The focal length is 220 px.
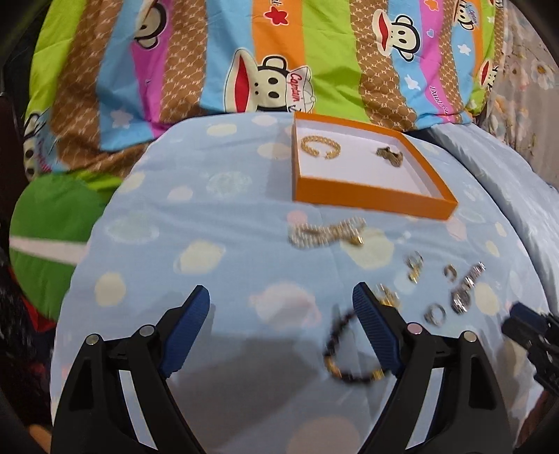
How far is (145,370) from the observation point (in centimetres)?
4.8

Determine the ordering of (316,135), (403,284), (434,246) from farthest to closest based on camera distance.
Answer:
(316,135), (434,246), (403,284)

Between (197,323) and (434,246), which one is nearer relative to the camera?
(197,323)

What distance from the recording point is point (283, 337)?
129 millimetres

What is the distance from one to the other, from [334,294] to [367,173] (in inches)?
7.32

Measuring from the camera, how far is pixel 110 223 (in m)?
0.178

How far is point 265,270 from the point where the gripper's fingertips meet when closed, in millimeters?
33

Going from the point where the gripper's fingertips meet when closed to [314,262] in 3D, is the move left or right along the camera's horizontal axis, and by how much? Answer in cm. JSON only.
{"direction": "right", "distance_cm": 2.8}

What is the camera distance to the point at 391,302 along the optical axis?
145 mm

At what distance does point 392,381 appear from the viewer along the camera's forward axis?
0.344 feet

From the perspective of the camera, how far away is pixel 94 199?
31.3 cm

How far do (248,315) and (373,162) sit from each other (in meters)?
0.271

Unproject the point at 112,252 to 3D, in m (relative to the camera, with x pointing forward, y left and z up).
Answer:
(0.156, 0.156, -0.024)

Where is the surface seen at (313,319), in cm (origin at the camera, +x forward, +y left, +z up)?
(13.8, -2.3, -6.4)

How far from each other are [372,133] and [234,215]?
29.9 centimetres

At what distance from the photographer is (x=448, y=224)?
0.212m

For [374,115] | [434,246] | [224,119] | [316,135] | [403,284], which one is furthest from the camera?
[374,115]

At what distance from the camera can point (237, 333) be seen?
128 mm

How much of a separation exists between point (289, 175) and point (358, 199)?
0.086m

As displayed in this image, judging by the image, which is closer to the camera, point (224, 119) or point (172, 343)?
point (172, 343)

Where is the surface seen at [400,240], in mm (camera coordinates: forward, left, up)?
(189, -121, -13)

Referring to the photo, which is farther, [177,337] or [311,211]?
[311,211]

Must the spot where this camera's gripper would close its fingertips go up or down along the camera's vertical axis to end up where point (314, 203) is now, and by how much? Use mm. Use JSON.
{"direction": "up", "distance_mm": 58}

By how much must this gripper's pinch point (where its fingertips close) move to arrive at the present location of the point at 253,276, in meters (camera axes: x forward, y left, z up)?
(0.027, 0.019, -0.002)

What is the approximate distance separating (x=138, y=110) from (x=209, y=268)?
488mm

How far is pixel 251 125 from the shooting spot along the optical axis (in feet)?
1.108
